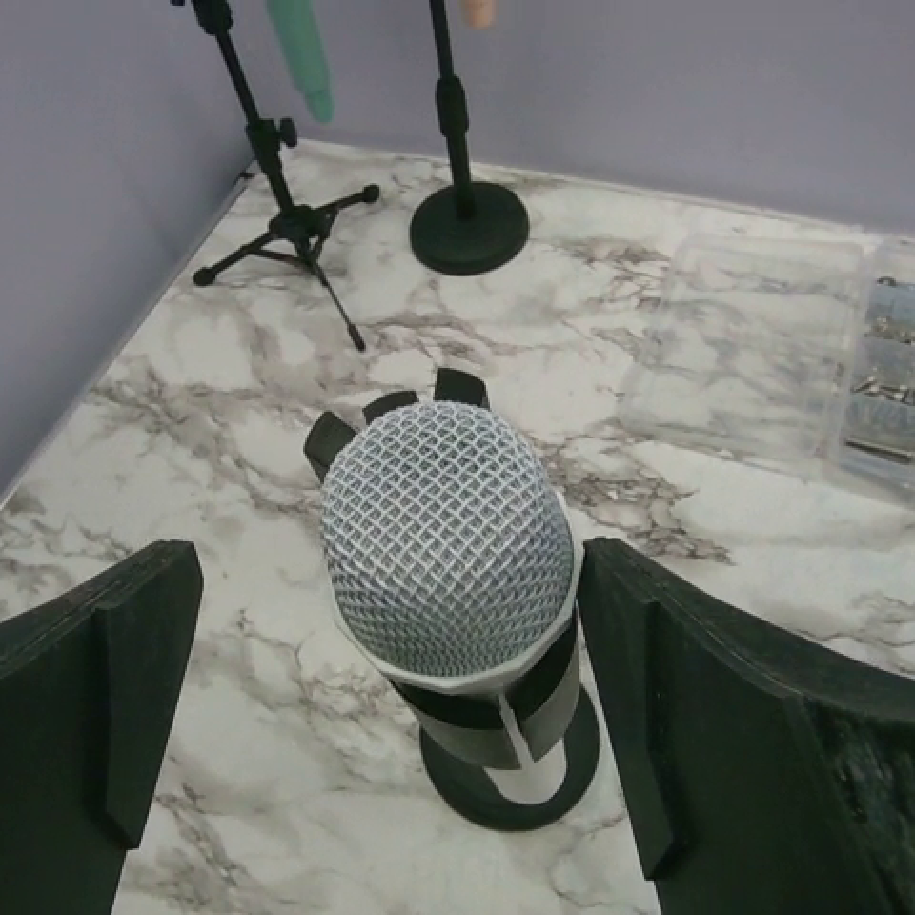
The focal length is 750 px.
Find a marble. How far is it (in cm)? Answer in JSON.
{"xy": [294, 805], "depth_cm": 46.3}
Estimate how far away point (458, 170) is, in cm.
62.9
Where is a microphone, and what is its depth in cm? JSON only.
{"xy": [452, 551], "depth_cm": 12.3}
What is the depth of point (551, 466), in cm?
55.5
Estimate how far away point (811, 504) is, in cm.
50.6
